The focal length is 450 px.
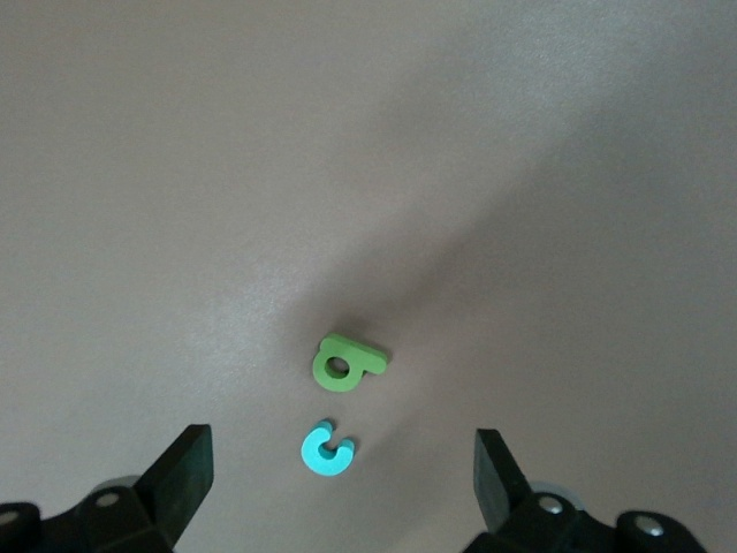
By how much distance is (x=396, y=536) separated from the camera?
22.9 cm

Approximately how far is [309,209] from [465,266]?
0.257 feet

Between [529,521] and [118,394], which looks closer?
[529,521]

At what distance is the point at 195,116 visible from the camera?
0.681 ft

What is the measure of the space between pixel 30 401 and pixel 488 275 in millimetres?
243

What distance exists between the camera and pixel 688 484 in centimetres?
21.7

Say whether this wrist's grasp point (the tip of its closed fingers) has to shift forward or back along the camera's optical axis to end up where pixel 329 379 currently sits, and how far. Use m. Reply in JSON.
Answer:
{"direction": "forward", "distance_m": 0.048}

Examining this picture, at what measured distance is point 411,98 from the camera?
7.92 inches

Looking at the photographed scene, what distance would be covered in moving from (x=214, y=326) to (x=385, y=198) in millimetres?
104

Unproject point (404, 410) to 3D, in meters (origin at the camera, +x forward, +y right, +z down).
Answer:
(0.220, 0.016, 0.064)

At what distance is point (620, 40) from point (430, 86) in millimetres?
85

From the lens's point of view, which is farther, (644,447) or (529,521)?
(644,447)

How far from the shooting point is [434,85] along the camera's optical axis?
0.200 meters

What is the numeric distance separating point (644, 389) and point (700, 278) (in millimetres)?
58

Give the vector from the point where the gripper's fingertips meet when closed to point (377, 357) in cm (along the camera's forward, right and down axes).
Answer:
(4.5, 1.3, -2.7)

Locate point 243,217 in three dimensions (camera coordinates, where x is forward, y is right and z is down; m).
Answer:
(0.212, -0.061, -0.031)

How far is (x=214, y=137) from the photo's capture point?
208 mm

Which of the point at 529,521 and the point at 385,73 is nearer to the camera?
the point at 529,521

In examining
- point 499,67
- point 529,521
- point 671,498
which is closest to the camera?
point 529,521

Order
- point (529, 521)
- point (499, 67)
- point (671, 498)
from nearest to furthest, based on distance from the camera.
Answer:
point (529, 521) → point (499, 67) → point (671, 498)

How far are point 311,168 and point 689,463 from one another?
23.1 cm

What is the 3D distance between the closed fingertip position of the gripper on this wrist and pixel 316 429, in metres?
0.055

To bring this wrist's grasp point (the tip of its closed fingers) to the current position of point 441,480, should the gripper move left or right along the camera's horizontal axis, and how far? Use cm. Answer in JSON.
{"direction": "right", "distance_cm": 4.5}

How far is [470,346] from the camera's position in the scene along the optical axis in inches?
8.44

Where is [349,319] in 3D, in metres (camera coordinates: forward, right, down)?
(0.216, -0.011, 0.018)

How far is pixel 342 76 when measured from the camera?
20.2cm

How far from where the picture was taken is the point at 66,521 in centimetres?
10.3
